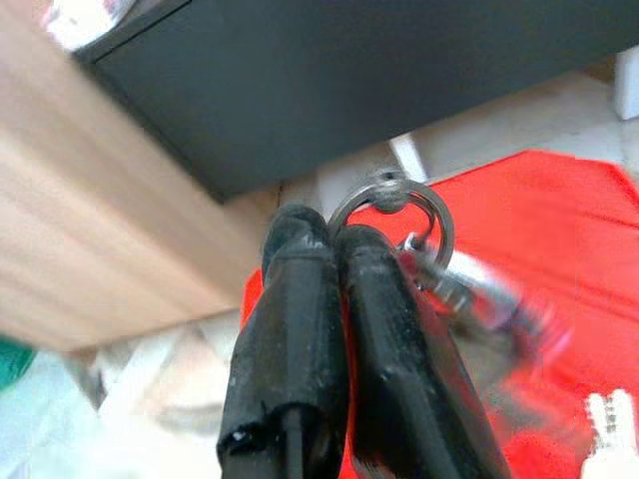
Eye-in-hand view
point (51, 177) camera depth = 53.4 cm
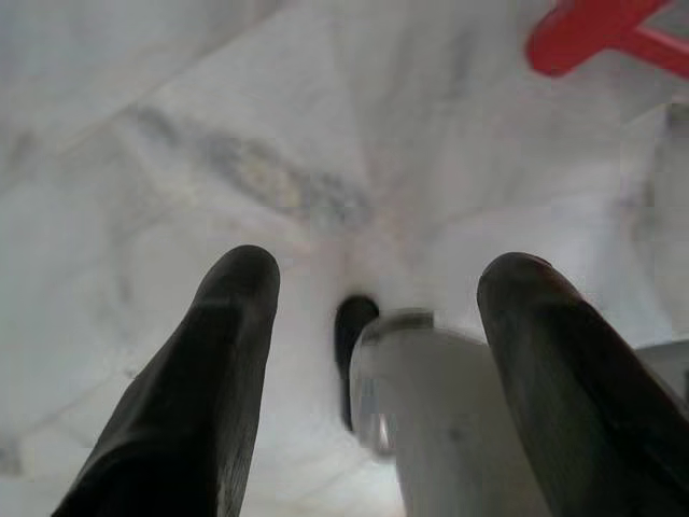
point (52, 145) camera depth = 63.7 cm
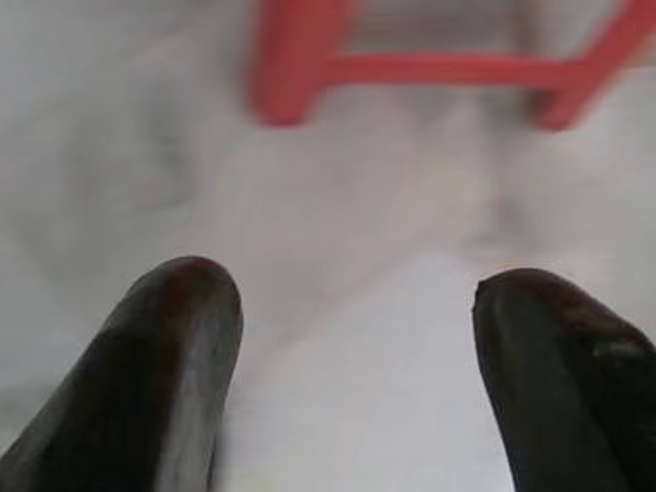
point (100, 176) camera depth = 68.7 cm
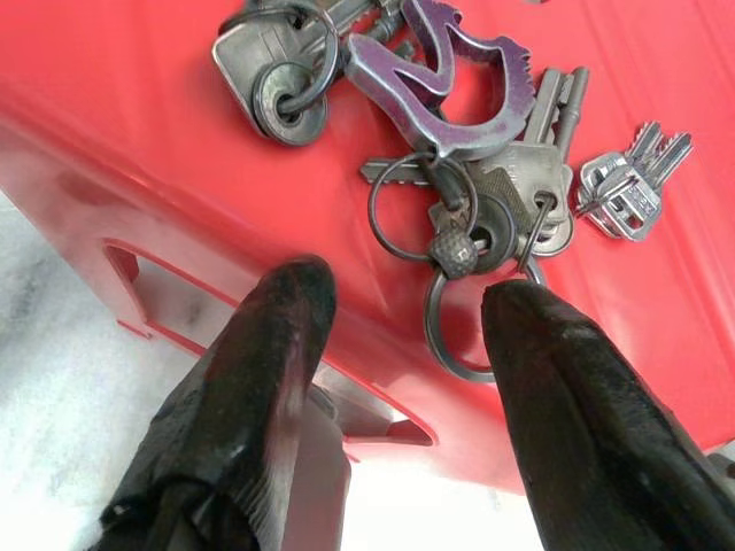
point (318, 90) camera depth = 10.2 cm
